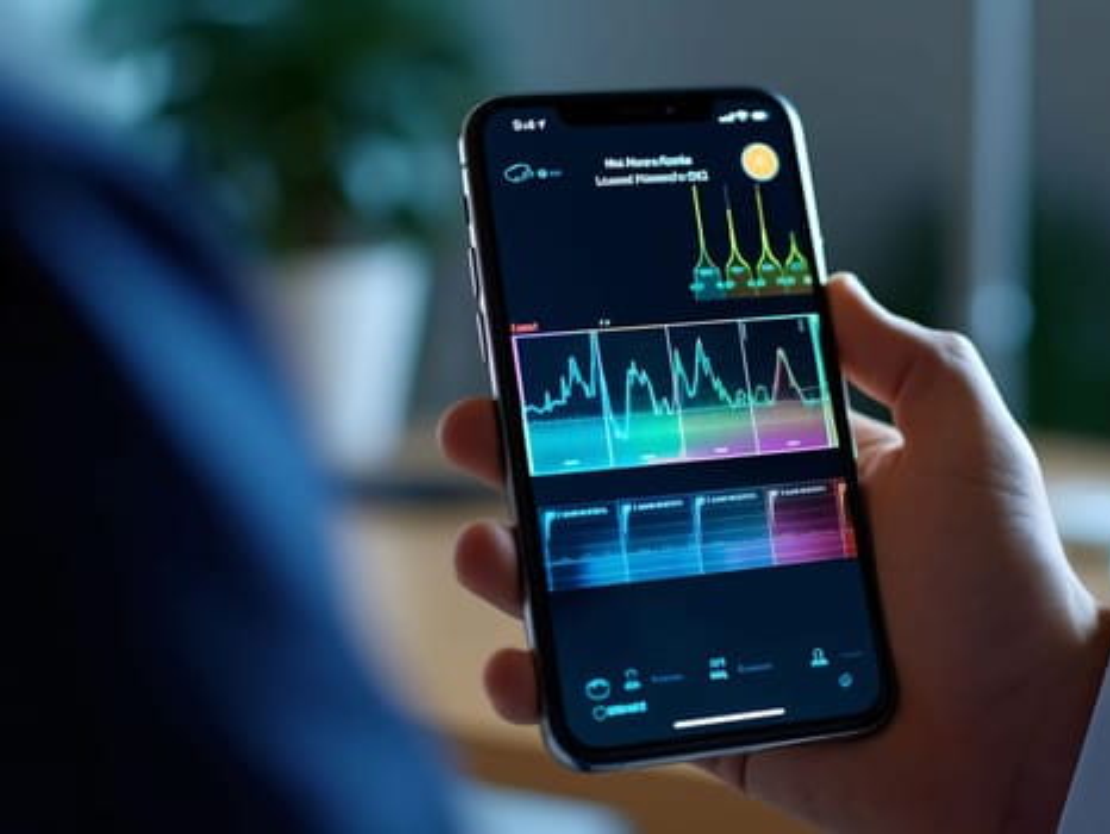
What is the depth value of the surface at (551, 361)? I need it in mm. Number only.
Answer: 680
The smartphone near (670, 422) is less than 300 mm from camera, true?
Answer: No
depth of the surface at (217, 658)
I need it in mm. Number only.
Answer: 381
How far away does the surface at (134, 351) sit from the point where this was shot? I need it in mm. Number only.
Answer: 380
Quick one: depth of the surface at (270, 713)? I need it in mm. Number only.
Answer: 383
Give the 3D distance separating the smartphone near (670, 422) and the surface at (217, 658). I need it in mm. Number only.
Answer: 304
